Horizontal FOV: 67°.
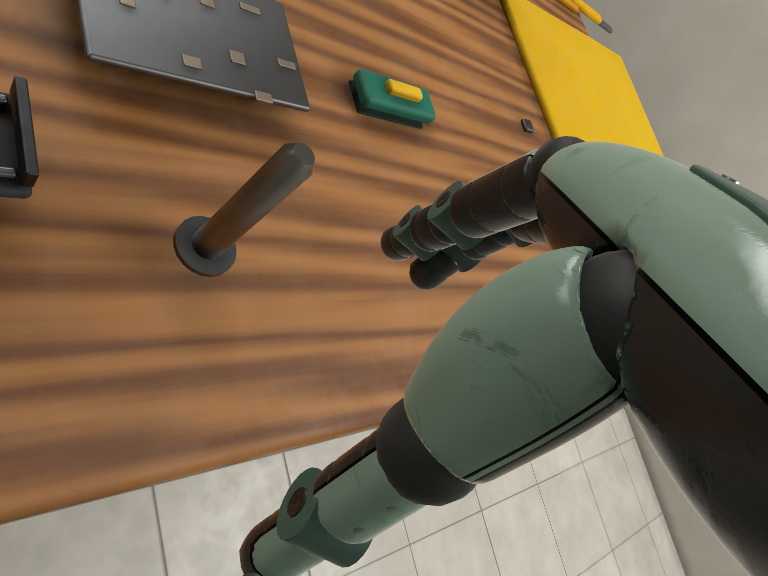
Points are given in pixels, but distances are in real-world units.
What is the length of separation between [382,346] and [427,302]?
101 millimetres

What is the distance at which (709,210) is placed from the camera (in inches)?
2.87

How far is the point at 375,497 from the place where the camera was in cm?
9.7

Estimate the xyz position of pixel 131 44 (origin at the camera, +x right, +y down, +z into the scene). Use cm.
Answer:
(-21.3, -20.5, 48.7)

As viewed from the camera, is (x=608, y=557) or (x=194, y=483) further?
(x=608, y=557)

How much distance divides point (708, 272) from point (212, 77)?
543mm

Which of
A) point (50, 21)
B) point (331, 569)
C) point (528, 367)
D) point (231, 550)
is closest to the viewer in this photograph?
point (528, 367)

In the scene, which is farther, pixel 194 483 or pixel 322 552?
pixel 194 483

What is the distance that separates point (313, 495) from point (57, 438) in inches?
13.77

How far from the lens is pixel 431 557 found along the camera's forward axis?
58.42 inches

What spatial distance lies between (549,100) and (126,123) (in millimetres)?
833

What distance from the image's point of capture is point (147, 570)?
1.053 metres

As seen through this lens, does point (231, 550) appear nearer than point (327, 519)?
No

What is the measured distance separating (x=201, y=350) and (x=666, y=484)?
92.38 inches

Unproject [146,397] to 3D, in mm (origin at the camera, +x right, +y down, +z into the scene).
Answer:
(-177, 82, 431)

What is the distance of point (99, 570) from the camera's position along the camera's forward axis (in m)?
1.005

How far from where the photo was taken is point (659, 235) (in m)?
0.073

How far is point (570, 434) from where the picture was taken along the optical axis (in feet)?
0.267

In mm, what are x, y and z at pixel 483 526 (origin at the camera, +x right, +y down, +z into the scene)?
(283, 679, 1644)

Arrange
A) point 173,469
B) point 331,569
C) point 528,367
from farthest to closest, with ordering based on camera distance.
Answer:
point 331,569
point 173,469
point 528,367

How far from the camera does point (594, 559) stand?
1921 mm

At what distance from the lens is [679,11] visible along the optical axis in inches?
87.86

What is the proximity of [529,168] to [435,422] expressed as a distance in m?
0.062
